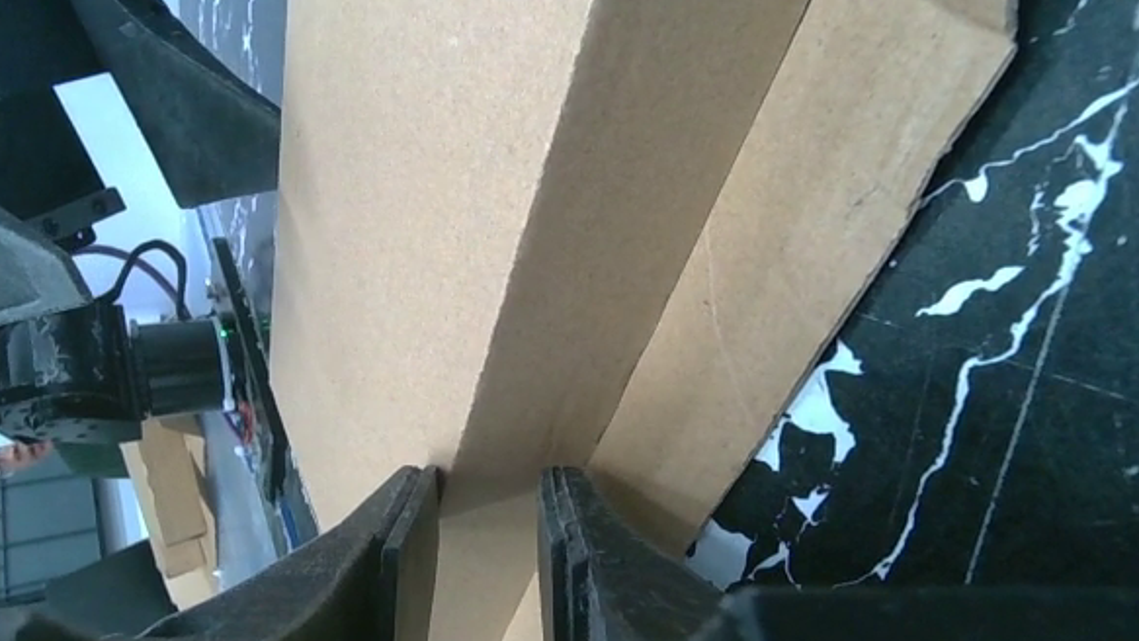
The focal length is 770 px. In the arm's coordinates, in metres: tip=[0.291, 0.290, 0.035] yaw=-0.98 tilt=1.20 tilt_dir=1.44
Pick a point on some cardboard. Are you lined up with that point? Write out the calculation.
Cardboard: pixel (901, 47)
Going straight down, the gripper lands at: (489, 478)
Error right in the image ~ 0.070 m
Error up in the image ~ 0.068 m
Image right, in the arm's axes = (cos(yaw), sin(yaw)) = (cos(-0.98), sin(-0.98)) = (0.557, -0.830)
Image up, in the arm's axes = (-sin(yaw), cos(yaw)) = (0.830, 0.557)
Move = error right * image right + error up * image up = 0.070 * (0.557, -0.830) + 0.068 * (0.830, 0.557) = (0.095, -0.020) m
Target = tip + move = (0.291, 0.290) + (0.095, -0.020) = (0.386, 0.270) m
Length of the move = sqrt(0.095**2 + (-0.020)**2) = 0.097 m
Lined up (within 0.02 m)? 0.097 >= 0.02, so no
